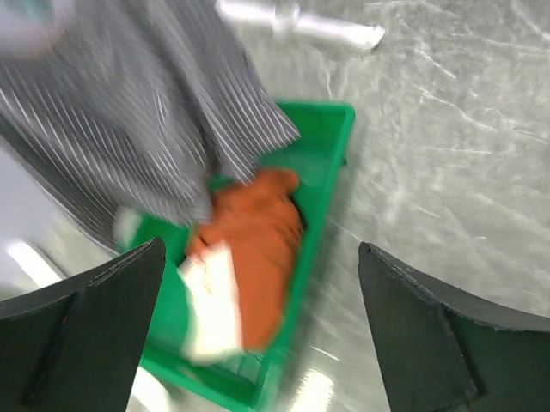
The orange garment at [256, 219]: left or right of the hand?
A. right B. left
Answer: B
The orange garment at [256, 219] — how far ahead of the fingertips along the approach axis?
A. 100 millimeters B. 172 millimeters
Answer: B
